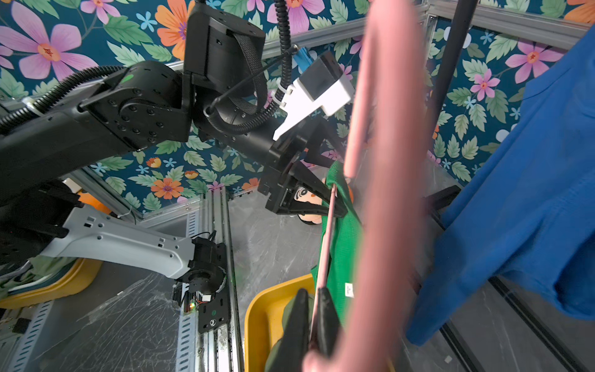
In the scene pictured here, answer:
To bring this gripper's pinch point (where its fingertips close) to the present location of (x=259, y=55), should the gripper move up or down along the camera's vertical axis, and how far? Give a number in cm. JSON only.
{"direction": "up", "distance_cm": 16.6}

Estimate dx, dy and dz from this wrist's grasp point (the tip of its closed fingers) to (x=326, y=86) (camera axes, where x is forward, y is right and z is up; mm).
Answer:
(83, 16, 126)

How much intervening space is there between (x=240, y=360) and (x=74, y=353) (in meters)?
0.397

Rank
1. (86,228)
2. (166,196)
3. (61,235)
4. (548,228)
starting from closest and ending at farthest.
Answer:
1. (548,228)
2. (61,235)
3. (86,228)
4. (166,196)

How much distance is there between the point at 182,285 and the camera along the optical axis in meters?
0.546

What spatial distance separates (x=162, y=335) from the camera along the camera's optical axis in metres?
0.482

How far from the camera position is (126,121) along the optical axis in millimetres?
202

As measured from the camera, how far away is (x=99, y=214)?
1.063 feet

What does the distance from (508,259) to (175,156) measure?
2.484 feet

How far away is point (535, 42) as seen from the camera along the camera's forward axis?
0.388m

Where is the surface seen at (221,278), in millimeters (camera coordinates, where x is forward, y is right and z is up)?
(526, -216, -230)

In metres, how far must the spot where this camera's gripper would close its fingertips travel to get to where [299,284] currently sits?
0.400

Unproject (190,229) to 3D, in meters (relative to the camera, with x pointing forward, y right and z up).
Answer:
(0.671, -0.378, -0.145)

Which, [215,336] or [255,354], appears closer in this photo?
[255,354]

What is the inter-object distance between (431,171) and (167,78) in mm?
735

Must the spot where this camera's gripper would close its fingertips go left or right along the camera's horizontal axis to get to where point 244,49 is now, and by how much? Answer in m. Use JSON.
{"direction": "left", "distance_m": 0.059}

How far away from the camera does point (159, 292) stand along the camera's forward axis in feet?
1.786

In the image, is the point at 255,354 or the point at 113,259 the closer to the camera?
the point at 113,259

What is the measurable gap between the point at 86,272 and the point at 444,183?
1.053 meters

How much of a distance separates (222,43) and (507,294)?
0.660m

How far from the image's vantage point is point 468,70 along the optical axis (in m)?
0.539

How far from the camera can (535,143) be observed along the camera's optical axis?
25.3 cm

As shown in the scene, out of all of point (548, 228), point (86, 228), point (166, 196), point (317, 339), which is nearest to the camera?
point (317, 339)

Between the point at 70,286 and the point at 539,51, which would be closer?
the point at 539,51

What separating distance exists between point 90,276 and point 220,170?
1.423 feet

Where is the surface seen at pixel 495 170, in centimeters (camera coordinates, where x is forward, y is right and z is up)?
(31.3, 28.2, 1.4)

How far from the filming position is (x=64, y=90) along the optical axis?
20.8 cm
